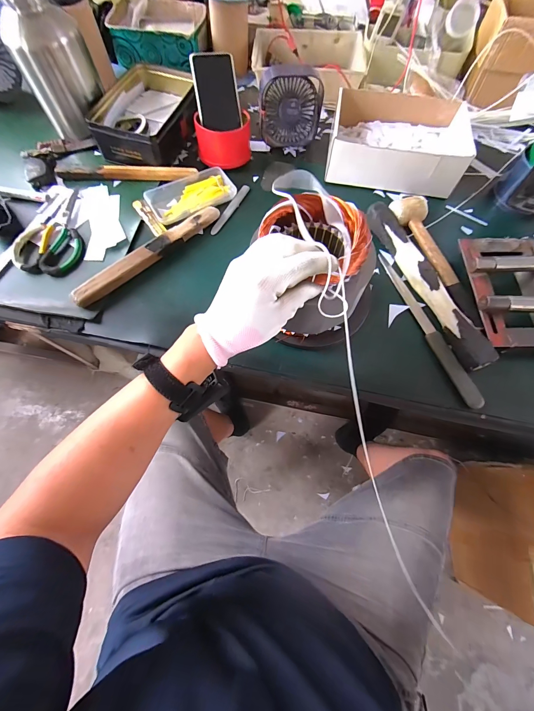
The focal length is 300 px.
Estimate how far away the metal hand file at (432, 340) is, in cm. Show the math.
Opposite edges: (381, 251), (479, 409)
Physical size across the line of sight ≈ 28.7 cm
Size in the image = √((479 − 381)² + (409 − 251)²) = 186 px
Distance = focal length × physical size / size in the image = 300 × 28.7 / 186 = 46.3 cm
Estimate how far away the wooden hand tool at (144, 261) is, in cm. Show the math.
Opposite edges: (74, 303), (216, 208)
Physical size across the line of sight ≈ 28.2 cm
Size in the image = √((216 − 74)² + (303 − 208)²) = 171 px
Distance = focal length × physical size / size in the image = 300 × 28.2 / 171 = 49.5 cm
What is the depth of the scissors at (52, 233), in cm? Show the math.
Opposite edges: (55, 186), (55, 277)
Physical size across the line of sight ≈ 15.7 cm
Size in the image = 277 − 186 = 91 px
Distance = focal length × physical size / size in the image = 300 × 15.7 / 91 = 51.8 cm
